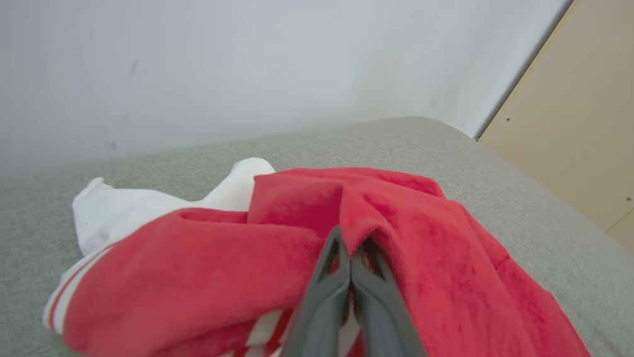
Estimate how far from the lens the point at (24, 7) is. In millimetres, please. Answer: 279 millimetres
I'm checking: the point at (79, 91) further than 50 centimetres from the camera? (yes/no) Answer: no
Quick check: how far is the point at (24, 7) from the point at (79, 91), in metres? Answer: 0.081 metres
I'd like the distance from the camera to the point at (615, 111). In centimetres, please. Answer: 85.0 centimetres
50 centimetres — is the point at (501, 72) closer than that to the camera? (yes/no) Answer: no
